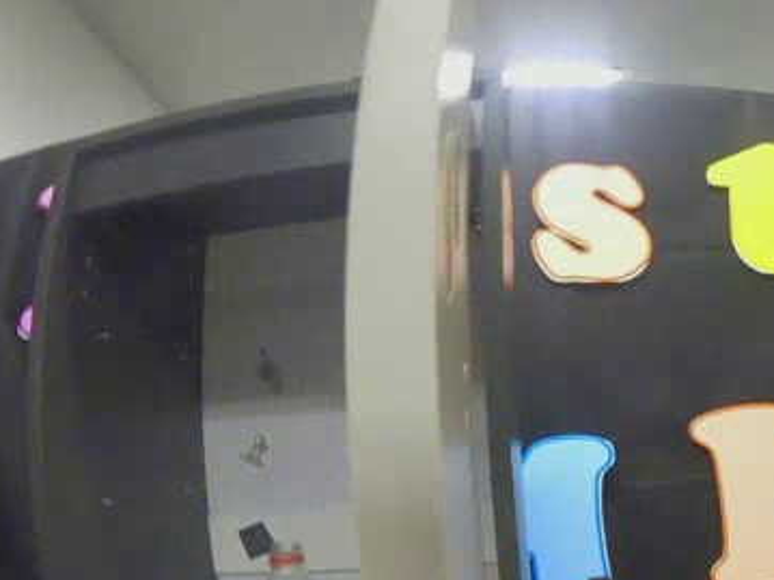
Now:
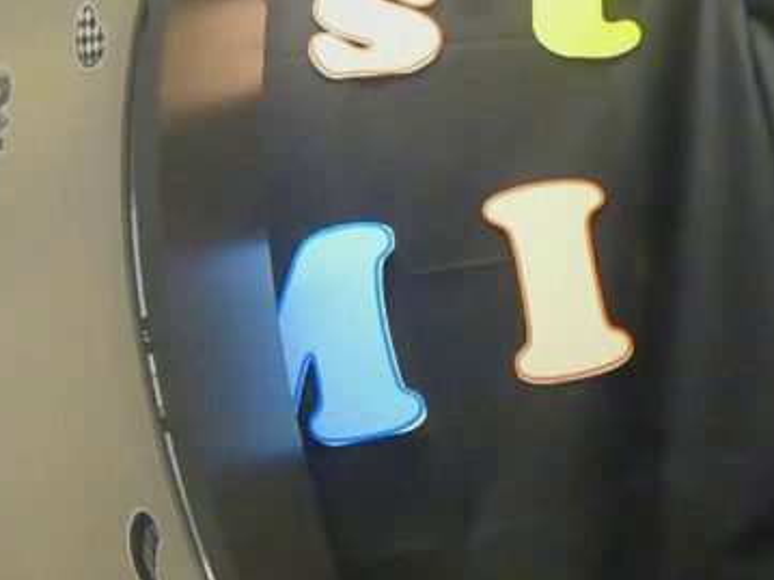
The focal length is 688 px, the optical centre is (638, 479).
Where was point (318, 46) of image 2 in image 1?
[540, 244]
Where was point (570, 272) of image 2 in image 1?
[764, 492]
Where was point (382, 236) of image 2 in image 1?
[603, 449]
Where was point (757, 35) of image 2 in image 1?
out of view
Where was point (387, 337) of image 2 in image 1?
[602, 545]
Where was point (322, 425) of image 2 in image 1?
out of view
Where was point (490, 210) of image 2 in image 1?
[696, 429]
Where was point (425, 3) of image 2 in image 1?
[634, 204]
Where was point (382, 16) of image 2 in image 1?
[597, 215]
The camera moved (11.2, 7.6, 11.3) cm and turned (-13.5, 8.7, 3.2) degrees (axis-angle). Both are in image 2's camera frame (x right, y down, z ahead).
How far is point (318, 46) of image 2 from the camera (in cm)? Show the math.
Match in image 1: (540, 244)
Lens distortion: too large to triangulate
Depth ≈ 62.8 cm
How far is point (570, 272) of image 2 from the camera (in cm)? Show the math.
Match in image 1: (764, 492)
Lens distortion: too large to triangulate
Depth ≈ 81.1 cm
